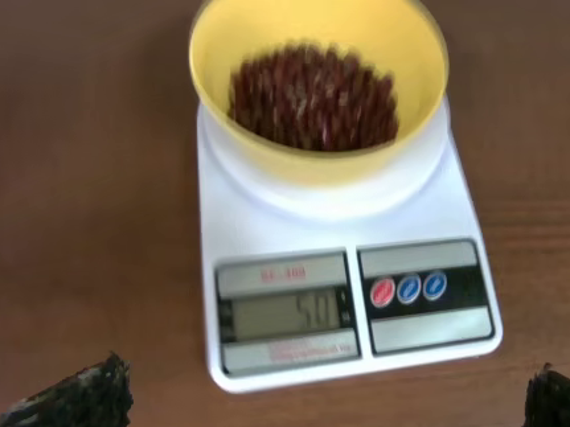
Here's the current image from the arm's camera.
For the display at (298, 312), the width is 2 centimetres.
